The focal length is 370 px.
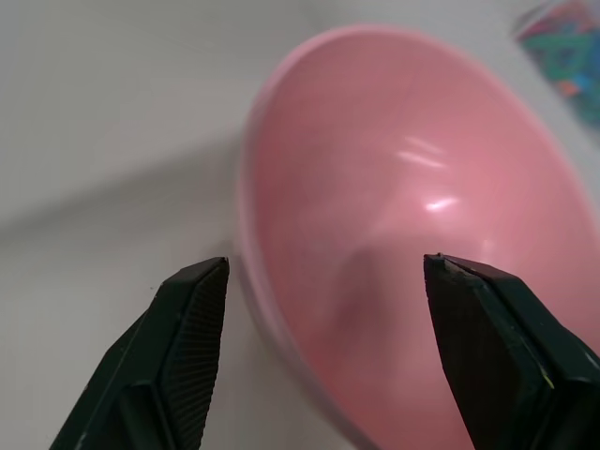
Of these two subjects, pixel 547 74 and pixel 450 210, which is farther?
pixel 547 74

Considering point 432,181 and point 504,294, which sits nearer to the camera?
point 504,294

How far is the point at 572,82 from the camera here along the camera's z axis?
0.29 meters

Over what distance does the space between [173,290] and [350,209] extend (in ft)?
0.29

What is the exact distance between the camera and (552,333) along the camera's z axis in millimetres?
62

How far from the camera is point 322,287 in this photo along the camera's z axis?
0.13m

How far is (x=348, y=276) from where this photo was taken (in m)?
0.14

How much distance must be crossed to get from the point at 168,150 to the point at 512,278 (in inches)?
4.71

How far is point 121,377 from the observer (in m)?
0.06

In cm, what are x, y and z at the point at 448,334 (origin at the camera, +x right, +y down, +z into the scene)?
(3.6, 2.6, 8.6)

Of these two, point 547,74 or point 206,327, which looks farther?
point 547,74

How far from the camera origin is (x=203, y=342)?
78 millimetres

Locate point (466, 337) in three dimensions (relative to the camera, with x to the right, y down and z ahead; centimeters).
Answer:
(3.5, 2.3, 7.6)

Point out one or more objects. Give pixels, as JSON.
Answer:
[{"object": "pink bowl", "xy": [404, 243]}]

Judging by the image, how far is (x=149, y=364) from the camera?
0.06m

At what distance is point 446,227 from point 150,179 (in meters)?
0.12

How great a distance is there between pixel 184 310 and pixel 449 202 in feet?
0.44

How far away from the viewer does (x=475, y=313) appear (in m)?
0.07
